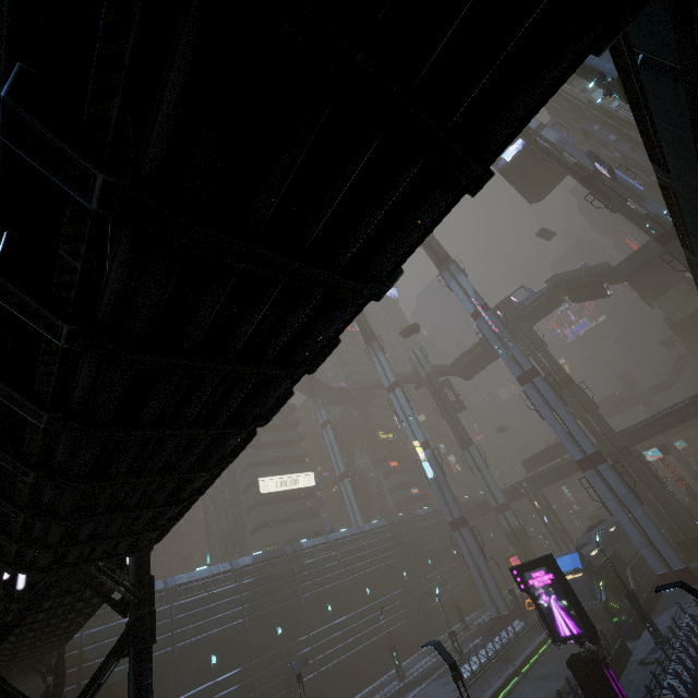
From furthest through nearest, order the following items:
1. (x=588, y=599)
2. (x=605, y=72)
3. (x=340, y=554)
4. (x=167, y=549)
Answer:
(x=167, y=549), (x=340, y=554), (x=588, y=599), (x=605, y=72)

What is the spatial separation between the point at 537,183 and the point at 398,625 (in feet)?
186

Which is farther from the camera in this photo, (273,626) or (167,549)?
(167,549)

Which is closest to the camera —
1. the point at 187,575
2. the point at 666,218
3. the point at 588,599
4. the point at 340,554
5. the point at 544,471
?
the point at 588,599

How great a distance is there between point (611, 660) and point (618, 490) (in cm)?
1429

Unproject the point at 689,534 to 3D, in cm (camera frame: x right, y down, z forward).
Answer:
(3168, 1728, 3244)

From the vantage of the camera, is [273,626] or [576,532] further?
[576,532]

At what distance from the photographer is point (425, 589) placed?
148ft

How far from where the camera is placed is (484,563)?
117ft

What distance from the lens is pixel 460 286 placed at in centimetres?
4372

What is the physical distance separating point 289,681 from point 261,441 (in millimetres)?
32548

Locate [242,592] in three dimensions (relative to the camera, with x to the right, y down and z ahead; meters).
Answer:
(-9.97, 22.85, 32.72)

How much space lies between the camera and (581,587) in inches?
1006

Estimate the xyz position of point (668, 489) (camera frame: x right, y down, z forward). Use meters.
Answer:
(37.79, 16.60, 41.34)

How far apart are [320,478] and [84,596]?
39149 mm

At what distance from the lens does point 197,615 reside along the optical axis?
29656 millimetres

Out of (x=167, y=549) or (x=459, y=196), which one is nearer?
(x=459, y=196)

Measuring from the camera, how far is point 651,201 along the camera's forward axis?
2953cm

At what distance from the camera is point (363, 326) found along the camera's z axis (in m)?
53.8

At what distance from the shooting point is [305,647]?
32938 mm

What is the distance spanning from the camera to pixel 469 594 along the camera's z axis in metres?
48.8

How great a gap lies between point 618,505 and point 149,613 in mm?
34263

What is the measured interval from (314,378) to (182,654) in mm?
39945
